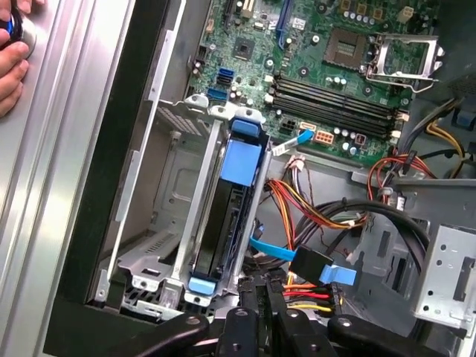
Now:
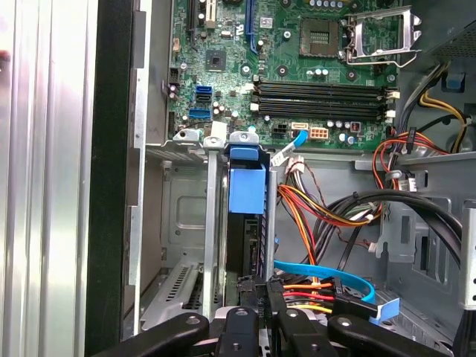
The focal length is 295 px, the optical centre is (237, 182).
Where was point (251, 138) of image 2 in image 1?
[254, 116]
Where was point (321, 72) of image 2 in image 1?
[340, 81]
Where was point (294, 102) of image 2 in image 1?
[308, 103]
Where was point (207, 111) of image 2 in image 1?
[225, 94]
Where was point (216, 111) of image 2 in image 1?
[233, 95]
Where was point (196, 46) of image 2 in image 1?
[228, 31]
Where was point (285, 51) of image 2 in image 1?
[310, 54]
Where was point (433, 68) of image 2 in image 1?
[447, 100]
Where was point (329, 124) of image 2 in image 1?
[336, 131]
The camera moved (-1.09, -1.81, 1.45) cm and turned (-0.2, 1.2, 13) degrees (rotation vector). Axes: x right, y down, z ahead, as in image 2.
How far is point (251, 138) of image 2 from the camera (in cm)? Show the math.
Same point in image 1: (254, 116)
Lens distortion: small
Without the rotation = (254, 116) rotated by (0.2, -1.2, -13) degrees = (232, 114)
Parallax in y = 114 - 138 = -24 px
Pixels from centre = 114 - 182 = -68 px
Depth = (focal length × move down - pixels from centre × move ahead) / parallax = (295 × (-1.81) - (-68) × 1.45) / (-24) = (-533.95 - (-98.6)) / (-24) = -435.35 / (-24) = 18.1 cm
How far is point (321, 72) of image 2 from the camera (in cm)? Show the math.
Same point in image 1: (340, 81)
Lens distortion: small
Without the rotation = (340, 81) rotated by (0.2, -1.2, -13) degrees = (308, 61)
Parallax in x = 308 - 321 = -13 px
Pixels from centre = 308 - 237 = 71 px
Depth = (focal length × move right - pixels from centre × move ahead) / parallax = (295 × (-1.09) - 71 × 1.45) / (-13) = (-321.55 - 102.95) / (-13) = -424.5 / (-13) = 32.7 cm
